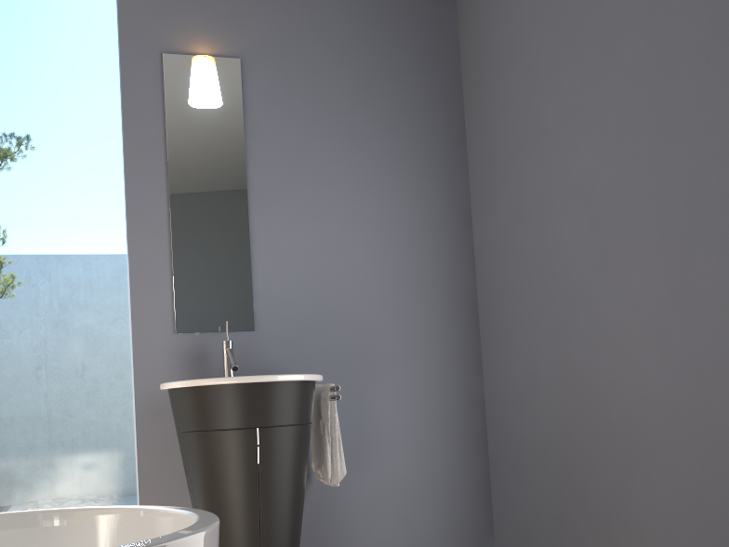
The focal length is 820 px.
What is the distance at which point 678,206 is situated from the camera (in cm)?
275

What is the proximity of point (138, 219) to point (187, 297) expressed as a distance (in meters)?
0.40

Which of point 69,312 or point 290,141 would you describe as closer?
point 69,312

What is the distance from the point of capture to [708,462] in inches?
102

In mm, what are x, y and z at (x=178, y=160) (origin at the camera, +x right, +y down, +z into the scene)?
(-837, -504, 3729)

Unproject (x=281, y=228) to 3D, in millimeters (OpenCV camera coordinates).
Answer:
(-387, -207, 3840)

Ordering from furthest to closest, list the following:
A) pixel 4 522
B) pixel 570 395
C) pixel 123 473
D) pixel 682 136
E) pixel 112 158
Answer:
pixel 112 158 > pixel 123 473 > pixel 570 395 > pixel 682 136 > pixel 4 522

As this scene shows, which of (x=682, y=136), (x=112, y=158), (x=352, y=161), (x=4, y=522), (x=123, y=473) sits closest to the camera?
(x=4, y=522)

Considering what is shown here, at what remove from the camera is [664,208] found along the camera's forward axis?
281 centimetres

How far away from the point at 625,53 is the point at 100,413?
2.55 meters

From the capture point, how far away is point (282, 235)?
384cm

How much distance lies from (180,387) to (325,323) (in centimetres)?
98

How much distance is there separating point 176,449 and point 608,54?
2345mm

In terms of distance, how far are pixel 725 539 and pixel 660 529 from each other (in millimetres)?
303

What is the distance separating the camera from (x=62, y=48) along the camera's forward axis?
3.78 m

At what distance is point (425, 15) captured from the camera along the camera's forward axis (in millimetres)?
4275

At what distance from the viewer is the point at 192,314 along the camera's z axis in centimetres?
363

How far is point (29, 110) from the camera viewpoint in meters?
3.69

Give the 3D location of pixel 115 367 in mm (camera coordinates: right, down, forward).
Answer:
(-1108, 418, 3603)

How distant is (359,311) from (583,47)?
1478 millimetres

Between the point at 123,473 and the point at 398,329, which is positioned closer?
the point at 123,473

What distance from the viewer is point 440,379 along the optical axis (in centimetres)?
397

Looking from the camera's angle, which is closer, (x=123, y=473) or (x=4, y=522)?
(x=4, y=522)
